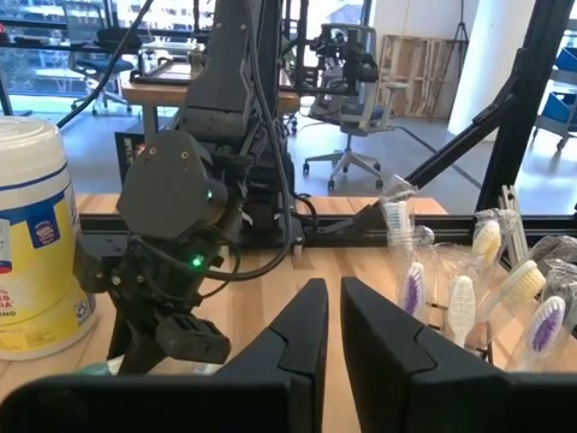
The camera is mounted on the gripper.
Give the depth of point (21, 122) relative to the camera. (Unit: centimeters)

34.9

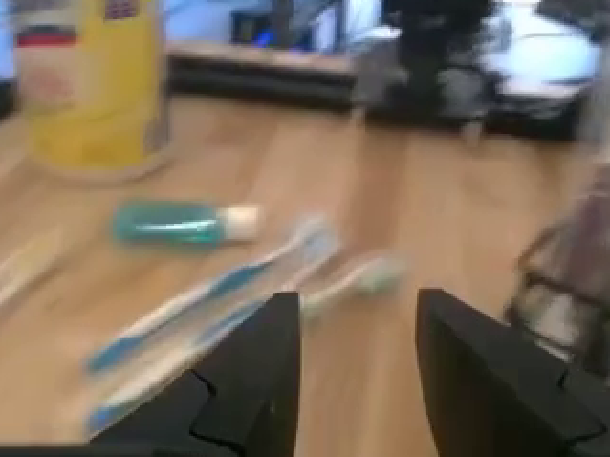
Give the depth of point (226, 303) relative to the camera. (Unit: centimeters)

34.5

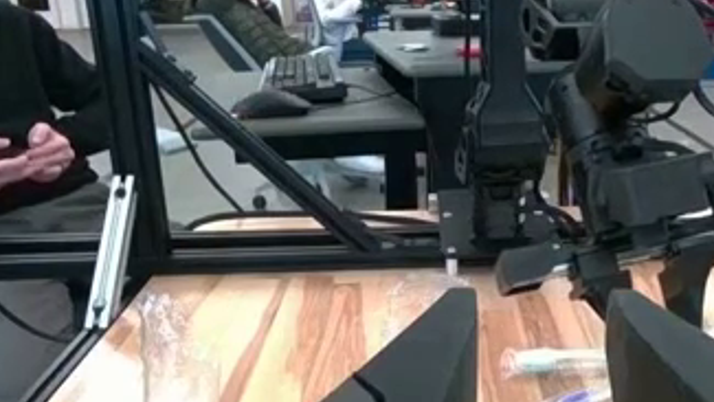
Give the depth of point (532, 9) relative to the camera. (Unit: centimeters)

47.2

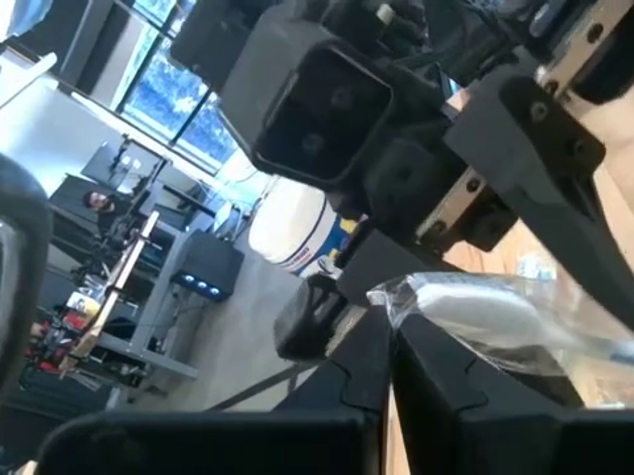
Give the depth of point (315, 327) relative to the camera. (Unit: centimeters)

18.6

